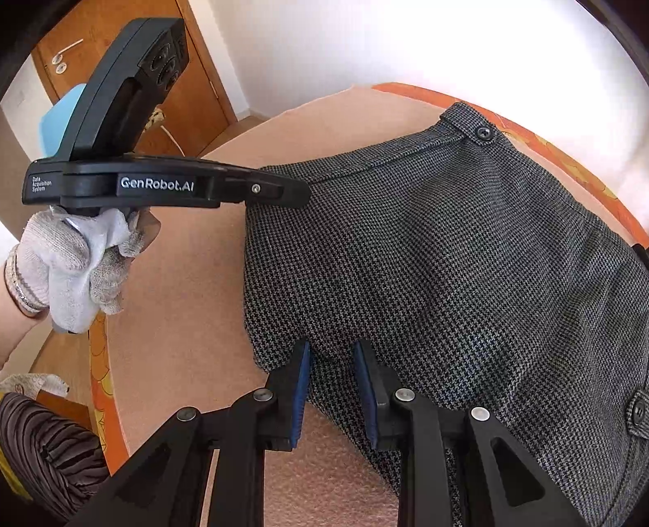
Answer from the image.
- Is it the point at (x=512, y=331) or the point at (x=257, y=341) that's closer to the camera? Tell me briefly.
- The point at (x=512, y=331), it seems.
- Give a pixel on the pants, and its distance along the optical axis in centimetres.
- (x=448, y=260), 11.6 cm
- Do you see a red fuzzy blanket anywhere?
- nope
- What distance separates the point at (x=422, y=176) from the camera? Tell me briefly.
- 16.8 cm.
